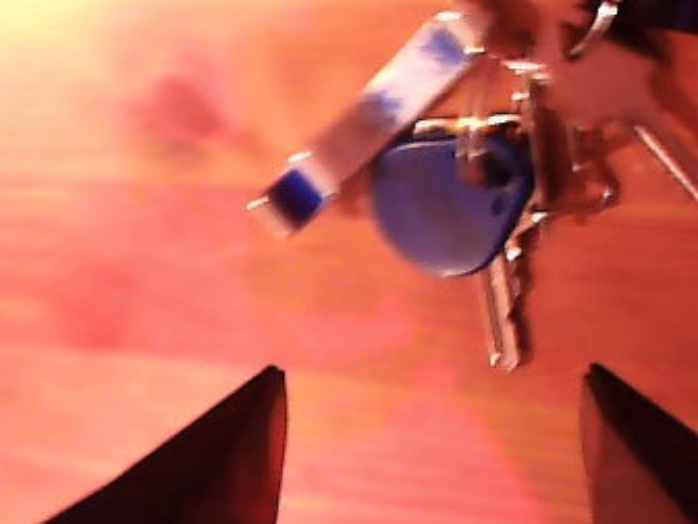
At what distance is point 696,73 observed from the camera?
169 mm

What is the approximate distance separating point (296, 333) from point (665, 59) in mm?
108

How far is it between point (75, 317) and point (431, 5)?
130 millimetres

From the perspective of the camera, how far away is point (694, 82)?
0.17 m

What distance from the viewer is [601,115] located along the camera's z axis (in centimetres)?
17.4

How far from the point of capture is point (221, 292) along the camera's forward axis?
0.766ft

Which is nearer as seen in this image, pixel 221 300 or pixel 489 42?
pixel 489 42

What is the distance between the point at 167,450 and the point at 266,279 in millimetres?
120

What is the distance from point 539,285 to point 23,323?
14.3cm

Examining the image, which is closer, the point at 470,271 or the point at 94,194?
the point at 470,271

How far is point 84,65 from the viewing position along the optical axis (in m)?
0.22

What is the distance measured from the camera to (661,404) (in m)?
0.20

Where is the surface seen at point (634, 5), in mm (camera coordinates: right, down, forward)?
(50, -45, 161)

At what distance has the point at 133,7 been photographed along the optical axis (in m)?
0.21

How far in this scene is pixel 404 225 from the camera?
20.1 cm

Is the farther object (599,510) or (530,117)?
(530,117)

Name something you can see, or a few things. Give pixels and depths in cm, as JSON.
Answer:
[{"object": "keys", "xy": [497, 150], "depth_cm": 18.3}]

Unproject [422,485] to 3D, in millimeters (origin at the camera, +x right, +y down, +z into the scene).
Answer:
(18, 54, 233)
